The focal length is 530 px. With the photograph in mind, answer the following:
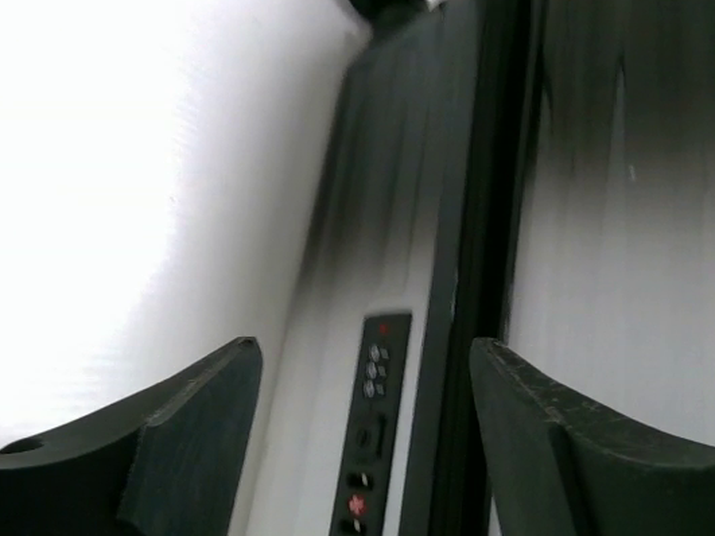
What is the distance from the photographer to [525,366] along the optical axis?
112mm

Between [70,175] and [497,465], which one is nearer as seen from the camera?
[497,465]

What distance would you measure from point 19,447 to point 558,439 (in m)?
0.08

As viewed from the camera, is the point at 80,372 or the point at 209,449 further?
the point at 80,372

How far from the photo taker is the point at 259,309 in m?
0.27

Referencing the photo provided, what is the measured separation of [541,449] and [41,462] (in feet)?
0.23

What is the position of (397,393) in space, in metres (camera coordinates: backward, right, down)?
(-0.205, 0.016, 0.049)

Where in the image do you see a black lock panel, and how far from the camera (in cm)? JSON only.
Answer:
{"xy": [370, 438], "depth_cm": 20.6}

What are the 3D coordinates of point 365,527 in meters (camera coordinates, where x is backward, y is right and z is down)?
(-0.193, 0.003, 0.097)

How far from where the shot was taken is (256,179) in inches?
10.88

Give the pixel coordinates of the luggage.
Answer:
(651, 202)

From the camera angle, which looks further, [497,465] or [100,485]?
[497,465]

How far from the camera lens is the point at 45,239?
0.20 m

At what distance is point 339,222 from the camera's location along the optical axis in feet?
0.90

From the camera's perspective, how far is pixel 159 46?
24.4 centimetres

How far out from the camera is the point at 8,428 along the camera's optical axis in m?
0.18

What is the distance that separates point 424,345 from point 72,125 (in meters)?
0.16

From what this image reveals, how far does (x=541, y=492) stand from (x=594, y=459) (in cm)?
2.4

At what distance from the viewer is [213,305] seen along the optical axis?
24.8 centimetres
